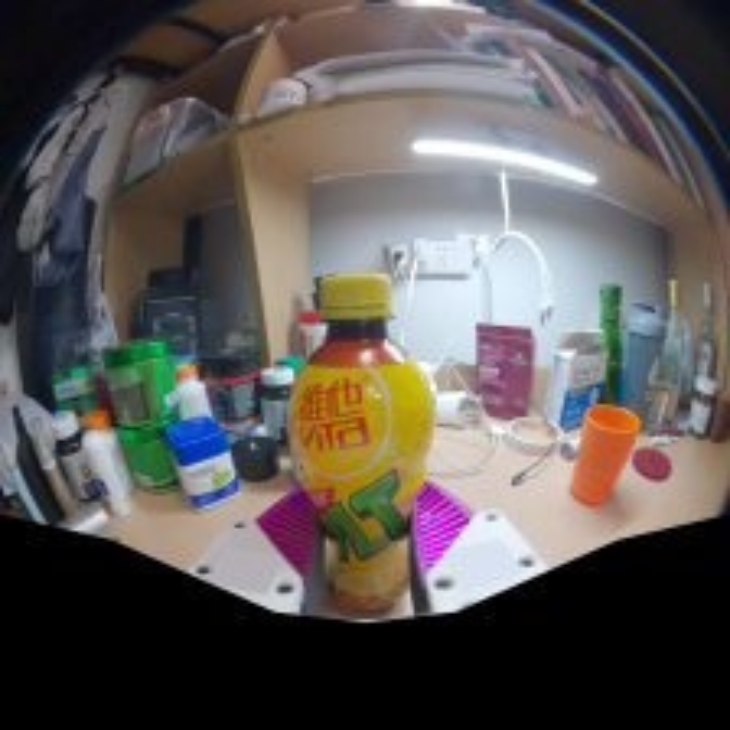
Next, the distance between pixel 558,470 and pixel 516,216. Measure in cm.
Approx. 55.3 cm
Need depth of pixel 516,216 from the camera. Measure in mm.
Approx. 532 mm
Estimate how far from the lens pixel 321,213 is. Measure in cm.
Approx. 60.4 cm
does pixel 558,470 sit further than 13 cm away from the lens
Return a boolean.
True
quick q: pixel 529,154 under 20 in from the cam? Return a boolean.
True
